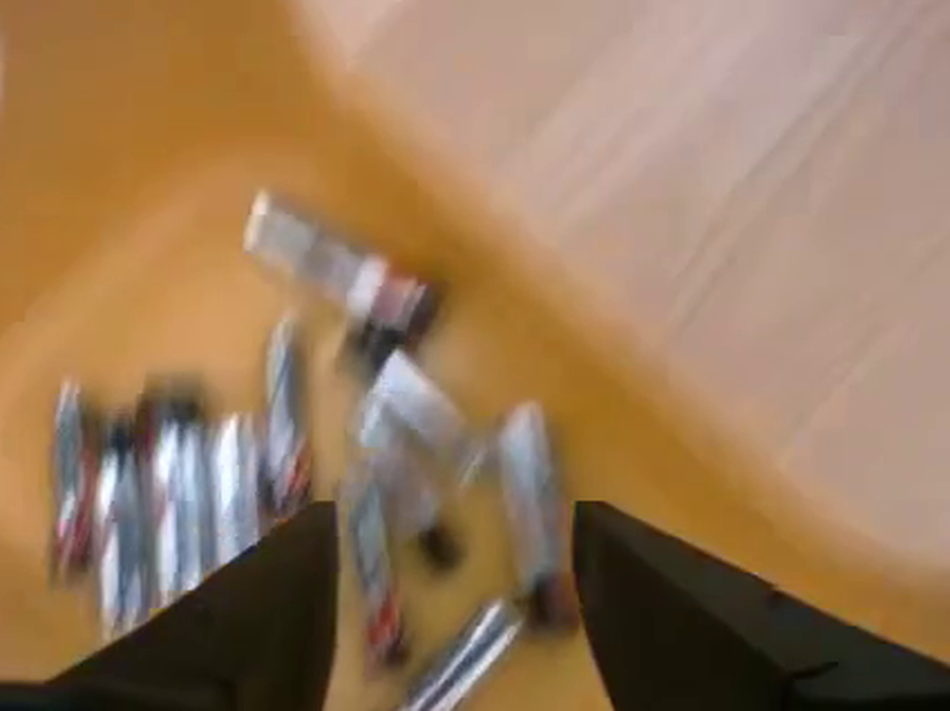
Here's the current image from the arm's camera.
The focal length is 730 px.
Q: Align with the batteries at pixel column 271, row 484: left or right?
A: Left.
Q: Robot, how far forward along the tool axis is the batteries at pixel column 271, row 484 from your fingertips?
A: 5.5 cm.
